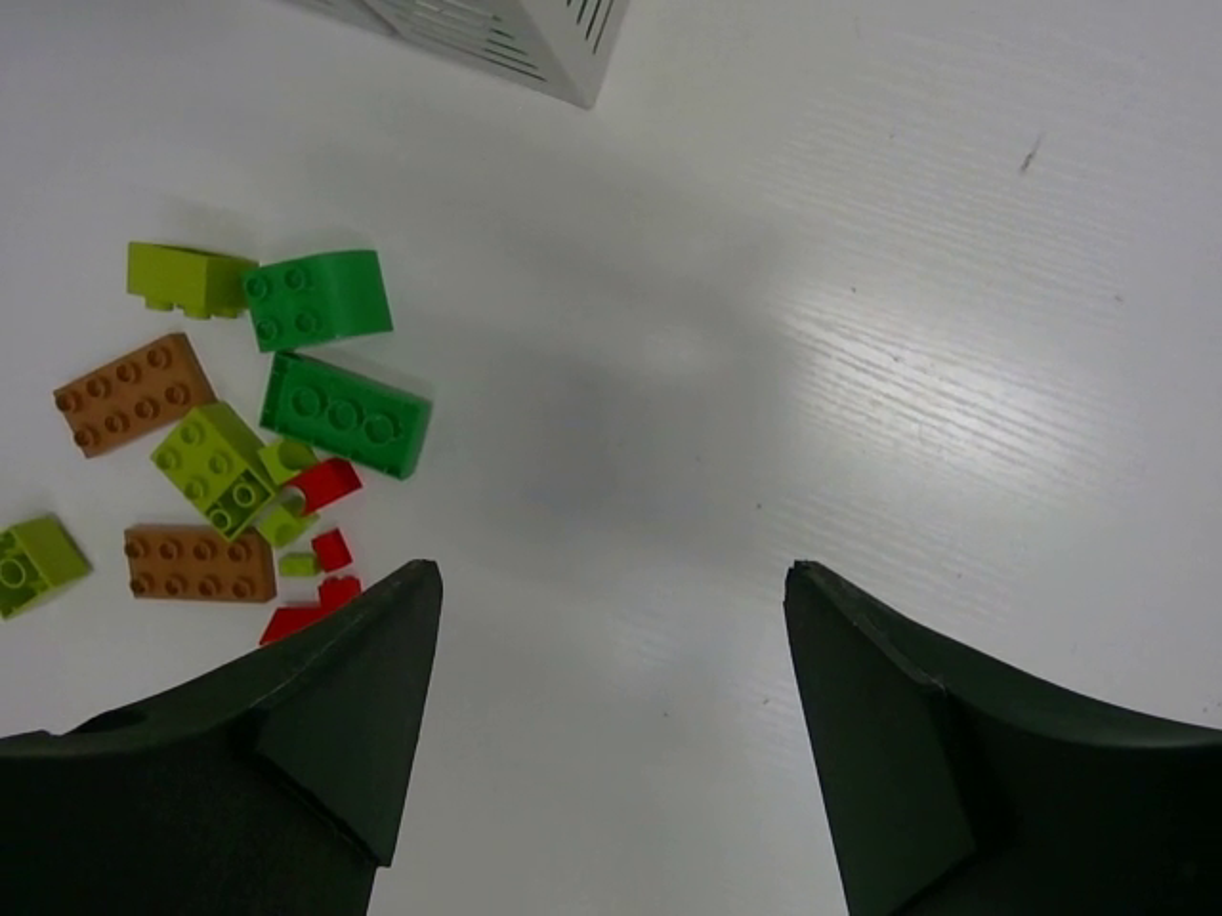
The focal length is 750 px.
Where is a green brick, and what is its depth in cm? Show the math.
Pixel: (312, 300)
Edge pixels: (251, 312), (383, 287)
Apparent size = sqrt((383 - 251)^2 + (312 - 287)^2) = 134 px
Actual size: about 5.0 cm
Distance = focal length * actual size / apparent size = 750 * 5.0 / 134 = 28.0 cm
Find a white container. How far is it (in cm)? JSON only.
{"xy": [548, 46], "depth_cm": 20.8}
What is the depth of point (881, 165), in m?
0.26
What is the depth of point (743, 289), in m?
0.28
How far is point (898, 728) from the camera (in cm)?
9.2
